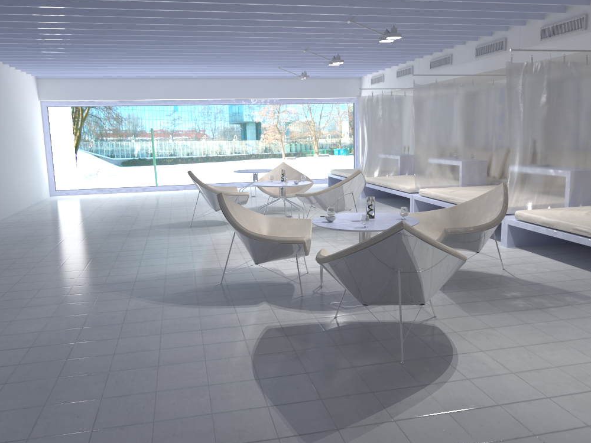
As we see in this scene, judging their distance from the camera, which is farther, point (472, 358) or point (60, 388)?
point (472, 358)

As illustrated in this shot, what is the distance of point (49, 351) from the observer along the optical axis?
304cm

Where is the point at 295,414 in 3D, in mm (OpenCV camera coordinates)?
(1, 846, 2294)

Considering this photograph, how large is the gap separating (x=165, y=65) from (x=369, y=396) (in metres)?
8.45

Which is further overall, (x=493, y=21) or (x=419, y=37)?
(x=419, y=37)

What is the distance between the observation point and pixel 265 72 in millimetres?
10998

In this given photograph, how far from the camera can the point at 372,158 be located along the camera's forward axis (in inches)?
380

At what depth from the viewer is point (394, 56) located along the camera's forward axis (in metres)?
9.03

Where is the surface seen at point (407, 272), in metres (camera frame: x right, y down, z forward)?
(0.61, 0.28, 2.85)

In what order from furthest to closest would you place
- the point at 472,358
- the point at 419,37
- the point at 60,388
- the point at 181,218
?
the point at 181,218 > the point at 419,37 > the point at 472,358 > the point at 60,388

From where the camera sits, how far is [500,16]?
5.99 metres

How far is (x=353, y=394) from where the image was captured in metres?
2.46

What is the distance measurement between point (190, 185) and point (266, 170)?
111 inches

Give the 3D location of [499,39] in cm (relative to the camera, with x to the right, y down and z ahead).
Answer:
(270, -241, 694)

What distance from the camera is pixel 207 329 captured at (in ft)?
10.9

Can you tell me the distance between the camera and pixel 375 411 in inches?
90.8

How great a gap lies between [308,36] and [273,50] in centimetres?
110

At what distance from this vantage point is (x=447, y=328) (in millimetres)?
3242

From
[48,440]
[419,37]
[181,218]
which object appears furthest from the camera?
[181,218]

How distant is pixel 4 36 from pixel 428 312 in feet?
20.0

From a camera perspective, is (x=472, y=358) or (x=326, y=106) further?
(x=326, y=106)

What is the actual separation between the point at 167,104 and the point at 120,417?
1002cm

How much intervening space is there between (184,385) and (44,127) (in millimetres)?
10071
